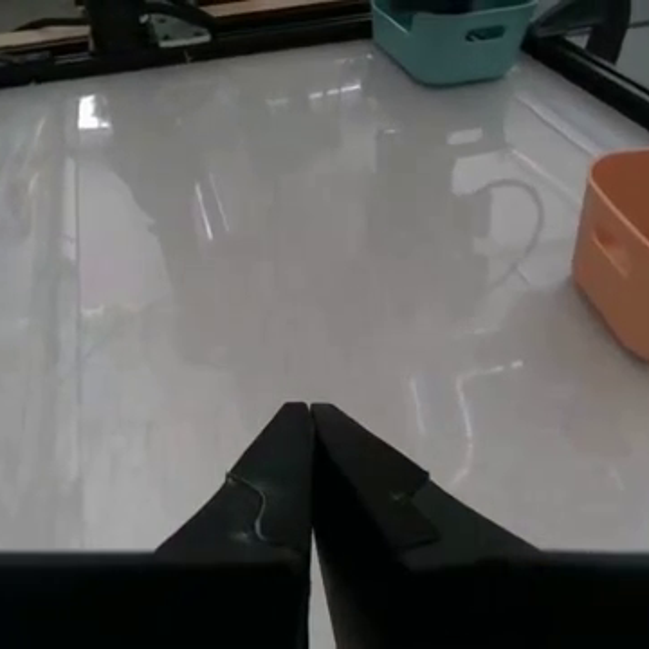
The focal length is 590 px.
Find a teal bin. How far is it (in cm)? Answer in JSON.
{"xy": [453, 47], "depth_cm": 46.2}
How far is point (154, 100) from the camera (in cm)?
50.6
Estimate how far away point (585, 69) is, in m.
0.47
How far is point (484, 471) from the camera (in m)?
0.23
